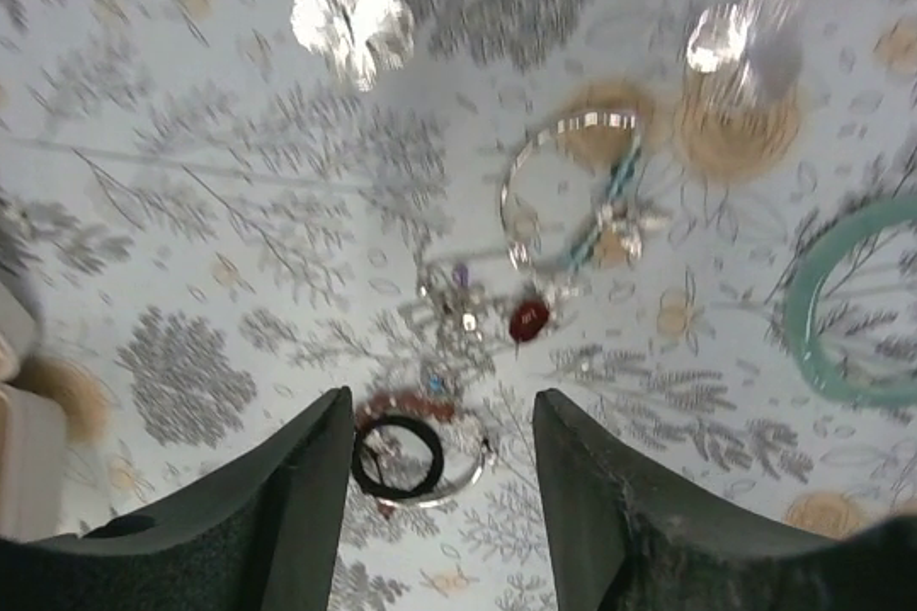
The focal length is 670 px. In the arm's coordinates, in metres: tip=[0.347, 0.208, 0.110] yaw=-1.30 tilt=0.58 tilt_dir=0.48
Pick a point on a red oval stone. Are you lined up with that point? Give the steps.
Red oval stone: pixel (529, 319)
Going straight down, the gripper lands at: (484, 284)
Gap right in the picture ≈ 0.017 m
Gap up in the picture ≈ -0.011 m
Picture right, in the arm's axes = (cos(yaw), sin(yaw)) = (cos(-1.30), sin(-1.30)) = (0.267, -0.964)
Picture up, in the arm's axes = (-sin(yaw), cos(yaw)) = (0.964, 0.267)
Move = gap right × picture right + gap up × picture up = 0.017 × (0.267, -0.964) + (-0.011) × (0.964, 0.267) = (-0.006, -0.019) m
Goal = tip + move = (0.347, 0.208) + (-0.006, -0.019) = (0.341, 0.189) m
Length of the move = √((-0.006)² + (-0.019)²) = 0.01992 m
Lined up (within 0.02 m)? 0.01992 < 0.02, so yes
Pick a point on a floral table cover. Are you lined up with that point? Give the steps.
Floral table cover: pixel (208, 215)
Going straight down, the gripper lands at: (484, 284)
Gap right in the picture ≈ -0.104 m
Gap up in the picture ≈ 0.025 m
Picture right, in the arm's axes = (cos(yaw), sin(yaw)) = (cos(-1.30), sin(-1.30)) = (0.267, -0.964)
Picture up, in the arm's axes = (-sin(yaw), cos(yaw)) = (0.964, 0.267)
Move = gap right × picture right + gap up × picture up = -0.104 × (0.267, -0.964) + 0.025 × (0.964, 0.267) = (-0.004, 0.107) m
Goal = tip + move = (0.347, 0.208) + (-0.004, 0.107) = (0.343, 0.315) m
Length of the move = √((-0.004)² + 0.107²) = 0.107 m
Lined up (within 0.02 m)? 0.107 ≥ 0.02, so no
